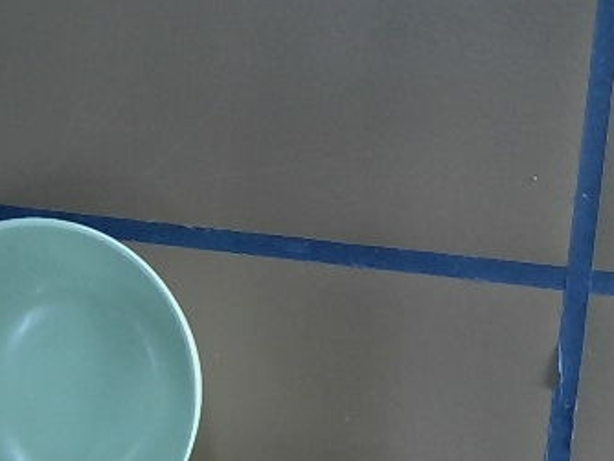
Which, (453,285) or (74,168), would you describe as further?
(74,168)

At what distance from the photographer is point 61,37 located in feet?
1.31

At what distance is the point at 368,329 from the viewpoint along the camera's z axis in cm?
36.8

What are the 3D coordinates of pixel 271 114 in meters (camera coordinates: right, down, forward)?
(-0.016, -0.052, 0.383)

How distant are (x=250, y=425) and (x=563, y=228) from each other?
0.16 metres

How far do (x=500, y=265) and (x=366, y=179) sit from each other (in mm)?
69

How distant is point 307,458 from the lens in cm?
36.6

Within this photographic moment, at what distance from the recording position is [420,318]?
0.37 meters

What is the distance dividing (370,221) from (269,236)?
45 millimetres

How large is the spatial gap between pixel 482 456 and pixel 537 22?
7.42 inches

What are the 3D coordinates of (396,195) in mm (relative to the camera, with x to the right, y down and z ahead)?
(39, -15, 372)

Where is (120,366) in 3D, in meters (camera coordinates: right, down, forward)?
(-0.082, 0.060, 0.374)

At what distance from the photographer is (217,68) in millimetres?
388

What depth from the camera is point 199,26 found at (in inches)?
15.40

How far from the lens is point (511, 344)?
36.0cm

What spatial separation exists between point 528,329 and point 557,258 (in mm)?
33

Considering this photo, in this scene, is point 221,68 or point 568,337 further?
point 221,68

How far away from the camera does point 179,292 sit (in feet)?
1.25

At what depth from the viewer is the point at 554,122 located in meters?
0.37

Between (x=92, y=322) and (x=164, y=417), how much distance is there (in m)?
0.05
